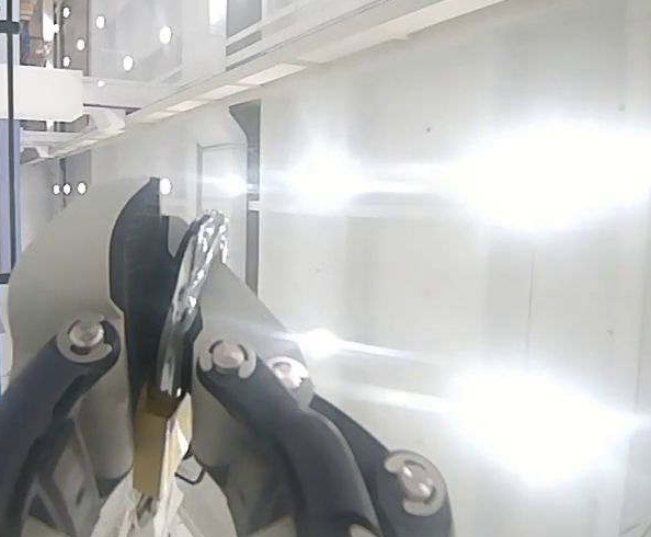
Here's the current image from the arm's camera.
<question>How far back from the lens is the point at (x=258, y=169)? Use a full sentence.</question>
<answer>Measured from the camera, the point at (x=258, y=169) is 562 cm away.</answer>
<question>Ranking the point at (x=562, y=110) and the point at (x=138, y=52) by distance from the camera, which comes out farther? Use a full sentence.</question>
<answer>Of the point at (x=562, y=110) and the point at (x=138, y=52), the more distant from the viewpoint is the point at (x=138, y=52).</answer>
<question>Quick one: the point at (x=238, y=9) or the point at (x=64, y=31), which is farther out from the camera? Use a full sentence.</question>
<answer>For the point at (x=64, y=31) versus the point at (x=238, y=9), the deeper object is the point at (x=64, y=31).</answer>
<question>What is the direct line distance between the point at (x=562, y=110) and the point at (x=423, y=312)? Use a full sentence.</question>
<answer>From the point at (x=562, y=110) to the point at (x=423, y=312) it is 168 cm.</answer>
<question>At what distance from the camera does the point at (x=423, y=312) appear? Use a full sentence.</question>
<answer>The point at (x=423, y=312) has a depth from the camera of 438 cm.</answer>
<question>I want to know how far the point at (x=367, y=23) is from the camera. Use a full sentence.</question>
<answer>Along the camera's viewing axis, the point at (x=367, y=23) is 402 cm out.</answer>
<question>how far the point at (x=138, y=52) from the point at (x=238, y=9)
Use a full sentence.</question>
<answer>The direct distance between the point at (x=138, y=52) and the point at (x=238, y=9) works out to 196 cm.</answer>
